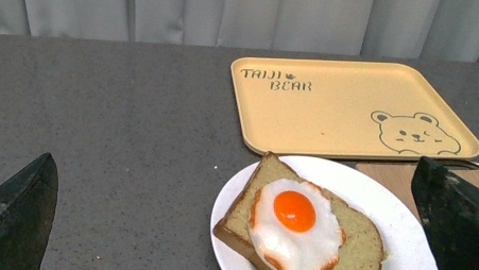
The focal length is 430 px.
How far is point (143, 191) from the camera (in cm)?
46.0
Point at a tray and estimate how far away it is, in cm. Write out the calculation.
Location: (326, 108)
Endpoints: (238, 105), (455, 114)
Size in the image = sqrt((455 - 238)^2 + (114 - 105)^2) = 217 px
Physical size: about 31.4 cm
Depth = focal length * physical size / size in the image = 430 * 31.4 / 217 = 62.2 cm
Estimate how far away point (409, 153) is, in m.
0.538
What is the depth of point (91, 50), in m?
0.717
